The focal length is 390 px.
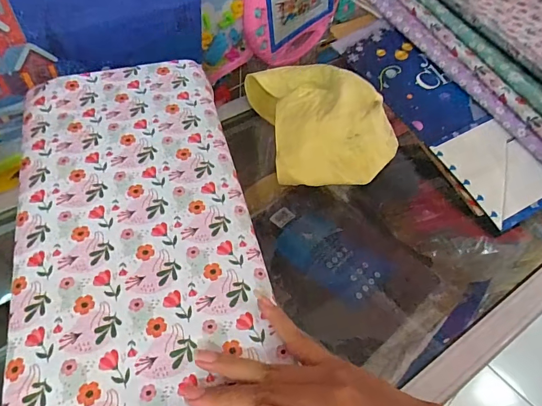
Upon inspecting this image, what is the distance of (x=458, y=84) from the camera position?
0.472 meters

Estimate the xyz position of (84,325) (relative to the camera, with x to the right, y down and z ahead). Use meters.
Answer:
(-0.126, 0.083, 0.261)

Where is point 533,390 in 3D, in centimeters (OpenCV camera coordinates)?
(100.5, 71.8, 147.9)

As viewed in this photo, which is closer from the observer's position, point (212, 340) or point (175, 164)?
point (212, 340)

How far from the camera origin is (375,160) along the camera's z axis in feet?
1.370

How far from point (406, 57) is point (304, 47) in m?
0.435

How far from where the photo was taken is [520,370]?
4.848ft

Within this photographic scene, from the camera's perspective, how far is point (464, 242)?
0.493m

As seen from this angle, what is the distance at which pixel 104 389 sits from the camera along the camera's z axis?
240mm

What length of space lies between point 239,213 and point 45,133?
0.197 meters

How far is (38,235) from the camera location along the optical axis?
0.971 feet

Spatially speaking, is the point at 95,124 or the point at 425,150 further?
the point at 425,150

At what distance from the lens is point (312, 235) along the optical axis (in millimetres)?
534

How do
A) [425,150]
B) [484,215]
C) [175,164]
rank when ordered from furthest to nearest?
1. [425,150]
2. [484,215]
3. [175,164]

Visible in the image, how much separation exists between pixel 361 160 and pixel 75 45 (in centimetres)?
32.7

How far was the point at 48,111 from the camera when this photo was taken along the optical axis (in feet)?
1.211

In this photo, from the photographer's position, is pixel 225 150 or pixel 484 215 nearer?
pixel 225 150

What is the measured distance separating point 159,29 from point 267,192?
0.275m

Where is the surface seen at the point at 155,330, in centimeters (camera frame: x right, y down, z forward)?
(-7.8, 8.6, 26.1)

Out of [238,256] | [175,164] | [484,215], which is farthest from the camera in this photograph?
[484,215]

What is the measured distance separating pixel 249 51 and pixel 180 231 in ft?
1.911

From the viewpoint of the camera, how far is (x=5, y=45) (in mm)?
371

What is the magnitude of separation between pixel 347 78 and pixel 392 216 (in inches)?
9.18
